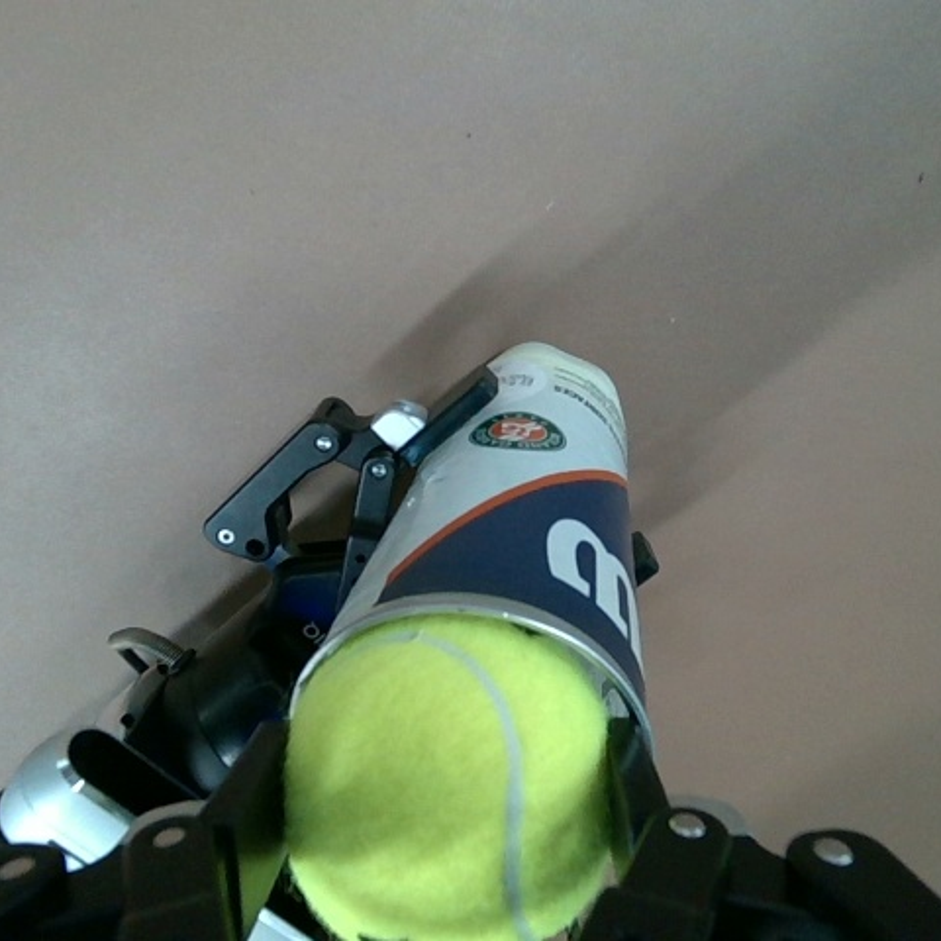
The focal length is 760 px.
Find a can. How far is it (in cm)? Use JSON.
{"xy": [508, 528], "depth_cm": 16.6}
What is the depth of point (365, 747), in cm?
12.8
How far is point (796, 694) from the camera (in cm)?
42.4
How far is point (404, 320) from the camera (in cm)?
32.7
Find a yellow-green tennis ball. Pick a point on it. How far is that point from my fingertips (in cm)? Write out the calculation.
Where the fingertips would meet: pixel (448, 749), depth ≈ 16.4 cm
Yellow-green tennis ball: pixel (447, 785), depth ≈ 12.4 cm
Ahead = object depth - fingertip depth = 12.4 - 16.4 = -4.0 cm
Right of the fingertips ≈ 0.3 cm
Down from the fingertips ≈ -0.9 cm
Straight-line distance = sqrt(ahead^2 + right^2 + down^2) = sqrt((-4.0)^2 + 0.3^2 + (-0.9)^2) = 4.1 cm
